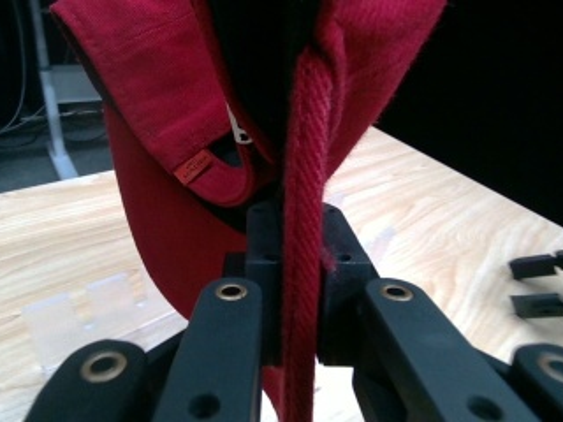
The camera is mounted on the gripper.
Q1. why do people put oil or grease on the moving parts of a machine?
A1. it cuts down friction so the parts move smoothly and wear out more slowly.

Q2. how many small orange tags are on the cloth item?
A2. just one

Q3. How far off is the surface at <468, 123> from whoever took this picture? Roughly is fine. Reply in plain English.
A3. Depth: 920 millimeters.

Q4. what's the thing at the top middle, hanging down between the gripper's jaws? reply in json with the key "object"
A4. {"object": "a red fabric item, maybe a bag, with a strap or folded edge"}

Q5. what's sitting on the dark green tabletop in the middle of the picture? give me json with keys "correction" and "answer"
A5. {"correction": "the tabletop isn't dark green, it's light wood", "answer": "a red fabric item is in the middle, in front of the gripper"}

